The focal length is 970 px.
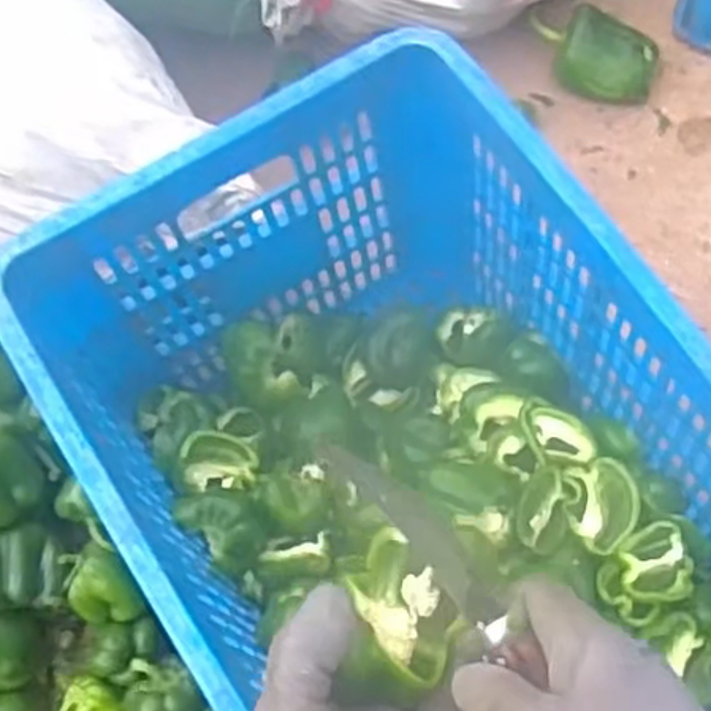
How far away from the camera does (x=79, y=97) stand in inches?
31.19

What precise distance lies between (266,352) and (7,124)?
0.238 meters

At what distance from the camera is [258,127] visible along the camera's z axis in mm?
692

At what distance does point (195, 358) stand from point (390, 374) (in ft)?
0.555

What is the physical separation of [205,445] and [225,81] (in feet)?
1.386

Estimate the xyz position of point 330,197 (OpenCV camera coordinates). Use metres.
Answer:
(-0.015, -0.117, 0.781)

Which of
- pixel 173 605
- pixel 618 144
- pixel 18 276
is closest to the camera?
pixel 173 605

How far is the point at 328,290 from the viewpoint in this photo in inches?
34.91

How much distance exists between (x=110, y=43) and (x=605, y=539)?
559mm

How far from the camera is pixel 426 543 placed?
76.9 cm

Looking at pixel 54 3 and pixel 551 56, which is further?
pixel 551 56

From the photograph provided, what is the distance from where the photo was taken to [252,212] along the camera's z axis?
2.505 ft

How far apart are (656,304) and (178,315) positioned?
0.384 meters

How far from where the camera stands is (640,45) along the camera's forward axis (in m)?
0.975

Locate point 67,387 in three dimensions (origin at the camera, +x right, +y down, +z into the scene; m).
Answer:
(-0.184, 0.025, 0.671)

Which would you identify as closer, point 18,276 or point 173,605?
point 173,605

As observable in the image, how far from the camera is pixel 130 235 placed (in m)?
0.709

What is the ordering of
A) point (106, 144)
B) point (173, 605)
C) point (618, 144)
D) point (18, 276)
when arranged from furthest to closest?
point (618, 144) → point (106, 144) → point (18, 276) → point (173, 605)

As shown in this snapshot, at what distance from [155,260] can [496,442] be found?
0.936 ft

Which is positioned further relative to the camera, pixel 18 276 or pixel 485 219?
pixel 485 219

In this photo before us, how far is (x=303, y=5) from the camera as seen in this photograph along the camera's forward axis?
0.956 meters

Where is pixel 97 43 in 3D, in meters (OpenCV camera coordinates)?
(-0.195, -0.237, 0.842)

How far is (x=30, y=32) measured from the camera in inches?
32.10
